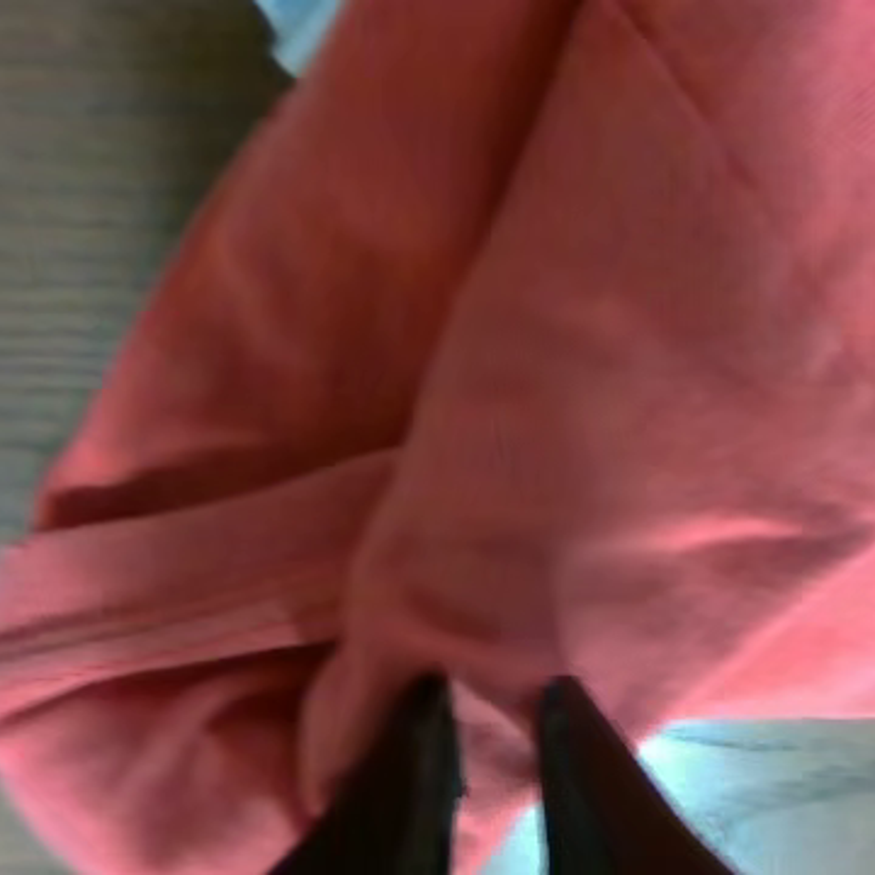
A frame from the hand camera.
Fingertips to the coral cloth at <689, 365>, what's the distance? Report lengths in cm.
4.9 centimeters
